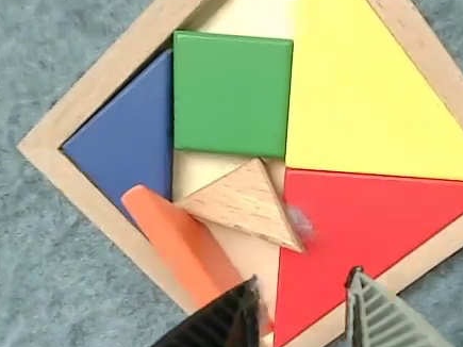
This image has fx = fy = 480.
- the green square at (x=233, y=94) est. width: 3.5 centimetres
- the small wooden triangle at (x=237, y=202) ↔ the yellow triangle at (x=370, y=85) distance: 5.5 centimetres
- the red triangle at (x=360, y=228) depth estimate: 16.0 centimetres
